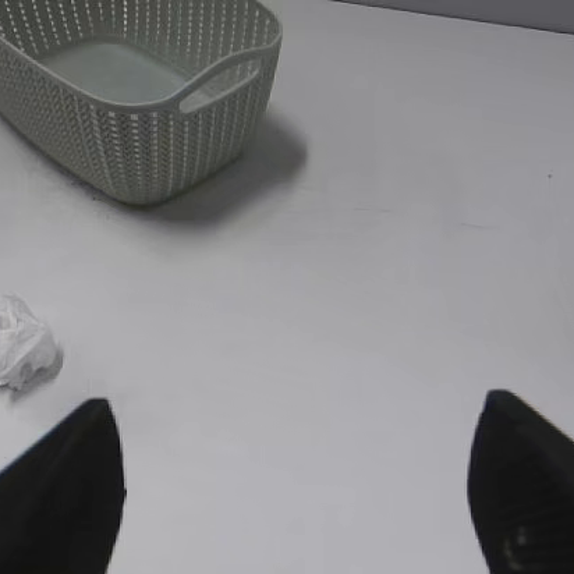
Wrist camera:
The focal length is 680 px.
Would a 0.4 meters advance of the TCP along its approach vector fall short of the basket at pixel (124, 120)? No.
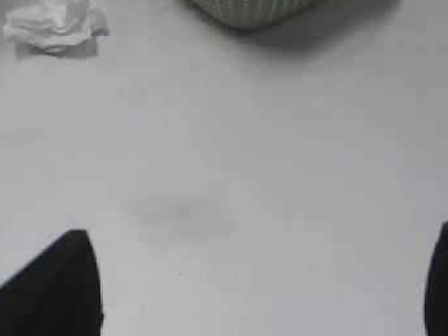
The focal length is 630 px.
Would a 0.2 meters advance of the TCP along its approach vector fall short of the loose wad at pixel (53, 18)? Yes.
